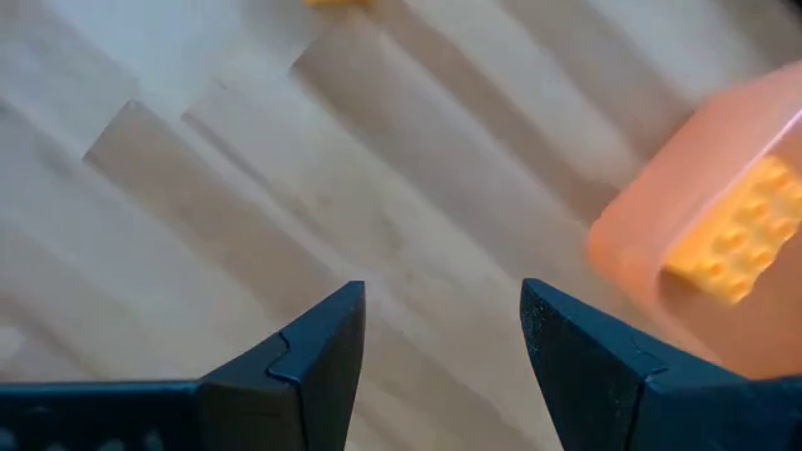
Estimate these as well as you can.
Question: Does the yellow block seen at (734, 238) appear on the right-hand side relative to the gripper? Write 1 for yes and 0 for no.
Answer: 1

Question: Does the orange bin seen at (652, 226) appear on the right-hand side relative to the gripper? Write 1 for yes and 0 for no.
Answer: 1

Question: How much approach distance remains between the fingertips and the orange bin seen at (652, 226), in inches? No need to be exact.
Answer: 2

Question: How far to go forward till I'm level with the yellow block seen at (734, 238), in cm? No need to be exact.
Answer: 8

